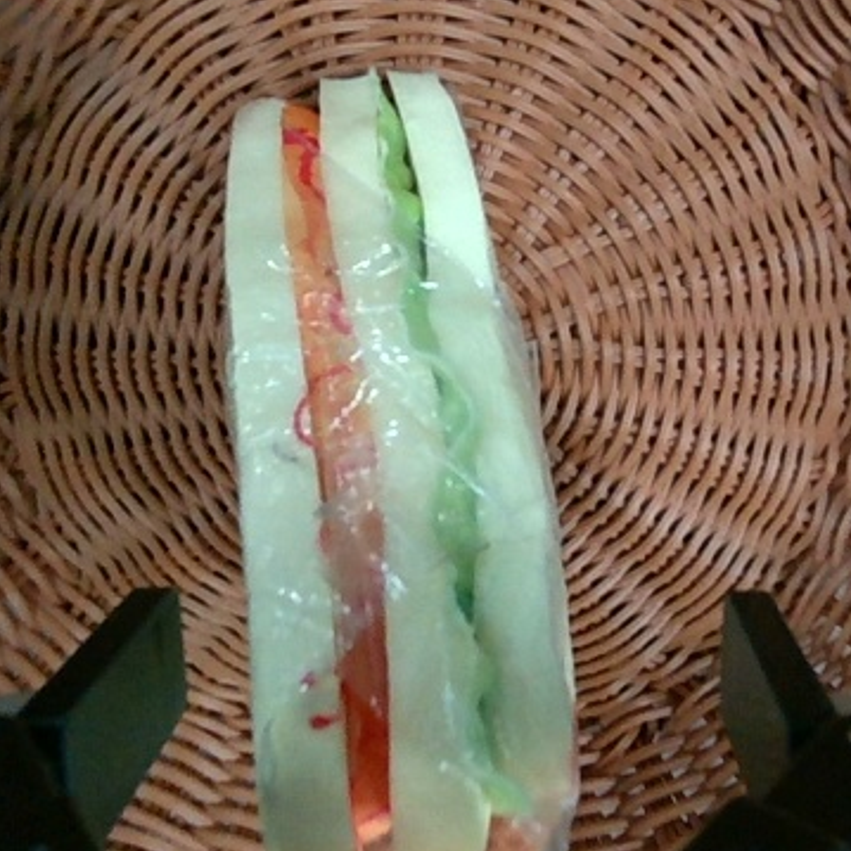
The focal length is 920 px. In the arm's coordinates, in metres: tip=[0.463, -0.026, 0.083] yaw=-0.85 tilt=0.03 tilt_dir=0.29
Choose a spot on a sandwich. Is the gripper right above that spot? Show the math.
Sandwich: at (392, 520)
Spot straight below the gripper: (459, 610)
Error right in the image ≈ -0.009 m
Error up in the image ≈ 0.024 m
Image right, in the arm's axes = (cos(yaw), sin(yaw)) = (cos(-0.85), sin(-0.85)) = (0.660, -0.751)
Image up, in the arm's axes = (-sin(yaw), cos(yaw)) = (0.751, 0.660)
Move = error right * image right + error up * image up = -0.009 * (0.660, -0.751) + 0.024 * (0.751, 0.660) = (0.012, 0.023) m
Target = tip + move = (0.463, -0.026) + (0.012, 0.023) = (0.475, -0.003) m
Distance to move = sqrt(0.012^2 + 0.023^2) = 0.026 m
Lined up (within 0.02 m)? 0.026 >= 0.02, so no
